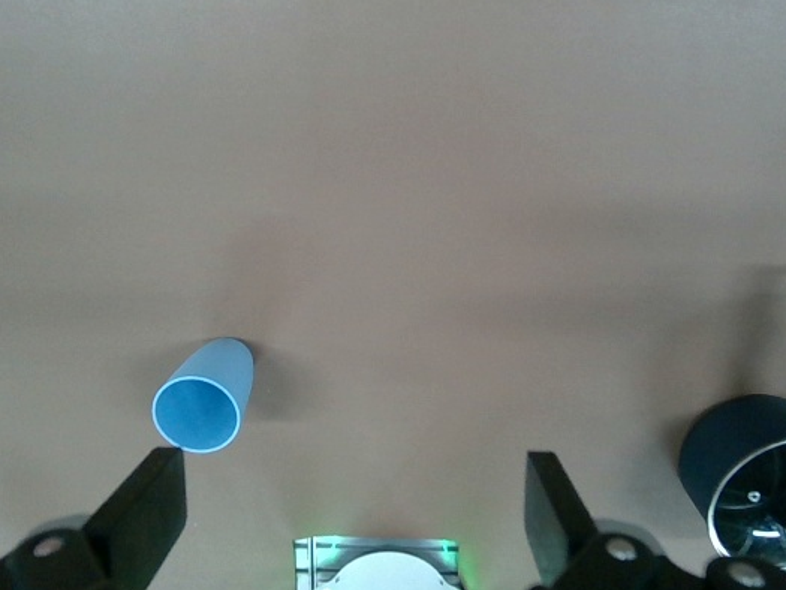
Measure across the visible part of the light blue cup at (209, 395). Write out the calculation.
Physical size ≈ 7.7 cm
Opposite edges: (180, 368), (240, 424)
Size in pixels = √((240 - 180)² + (424 - 368)²) = 82 px
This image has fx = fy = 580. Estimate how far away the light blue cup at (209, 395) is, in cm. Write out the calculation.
Depth = focal length × physical size / size in pixels = 580 × 7.7 / 82 = 54.5 cm
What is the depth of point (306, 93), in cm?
52.5
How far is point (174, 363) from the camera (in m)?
0.613
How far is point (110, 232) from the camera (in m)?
0.568
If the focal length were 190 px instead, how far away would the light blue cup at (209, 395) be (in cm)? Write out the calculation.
Depth = focal length × physical size / size in pixels = 190 × 7.7 / 82 = 17.8 cm
